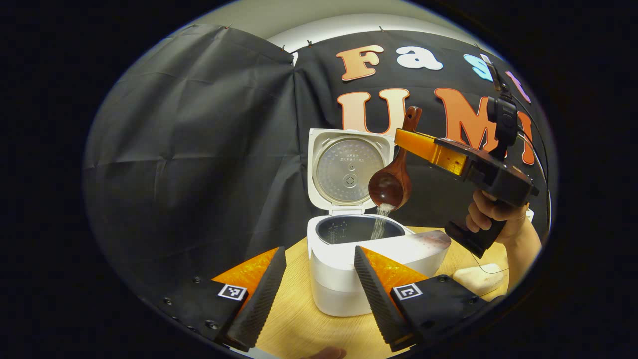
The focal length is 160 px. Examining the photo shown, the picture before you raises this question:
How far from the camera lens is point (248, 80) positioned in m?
0.586

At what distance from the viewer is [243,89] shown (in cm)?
57.2

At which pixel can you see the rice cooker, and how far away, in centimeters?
[349, 259], 16.1 centimeters

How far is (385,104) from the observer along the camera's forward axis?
559 millimetres

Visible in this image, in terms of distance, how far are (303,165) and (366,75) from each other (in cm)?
61.1

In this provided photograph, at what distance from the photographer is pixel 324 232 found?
37.7cm

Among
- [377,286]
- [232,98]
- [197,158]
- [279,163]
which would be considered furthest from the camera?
[279,163]

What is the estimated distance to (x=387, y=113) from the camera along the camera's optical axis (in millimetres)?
565

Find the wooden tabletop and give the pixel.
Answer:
[294, 319]

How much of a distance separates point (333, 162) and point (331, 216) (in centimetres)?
17.2

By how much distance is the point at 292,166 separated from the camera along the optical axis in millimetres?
782

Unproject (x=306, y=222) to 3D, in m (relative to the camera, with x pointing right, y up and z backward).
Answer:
(-0.061, -0.244, -0.827)

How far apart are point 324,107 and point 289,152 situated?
1.086 feet

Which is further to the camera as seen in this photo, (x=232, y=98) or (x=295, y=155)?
(x=295, y=155)

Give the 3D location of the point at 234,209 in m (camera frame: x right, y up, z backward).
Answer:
(-0.347, -0.128, -0.586)

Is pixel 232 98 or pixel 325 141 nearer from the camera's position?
pixel 325 141

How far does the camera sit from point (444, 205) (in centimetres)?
52.3

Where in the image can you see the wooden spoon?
(392, 183)

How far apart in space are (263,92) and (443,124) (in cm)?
84.4

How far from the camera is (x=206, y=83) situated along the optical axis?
424mm
